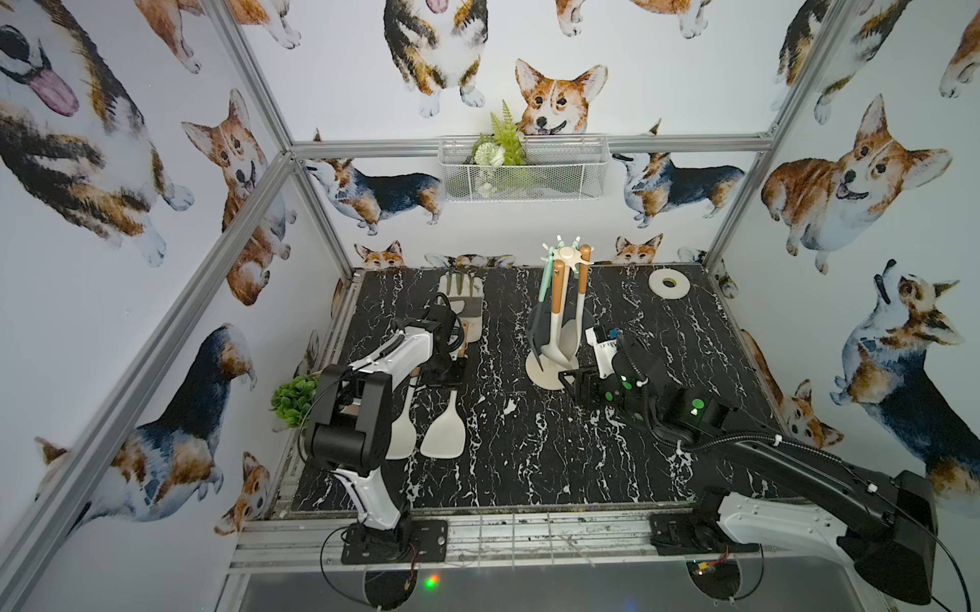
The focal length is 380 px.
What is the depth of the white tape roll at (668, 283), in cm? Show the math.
Edges: (648, 283), (689, 283)
Actual size ~ 12.5 cm
Apparent size = 689 - 648 = 41 px
Distance = focal length * actual size / apparent size = 380 * 12.5 / 41 = 115.9 cm
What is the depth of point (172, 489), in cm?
60.8
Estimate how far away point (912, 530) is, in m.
0.396
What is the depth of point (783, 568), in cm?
73.2
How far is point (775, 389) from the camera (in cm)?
99.1
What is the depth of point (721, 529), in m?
0.635
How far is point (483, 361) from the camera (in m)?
1.022
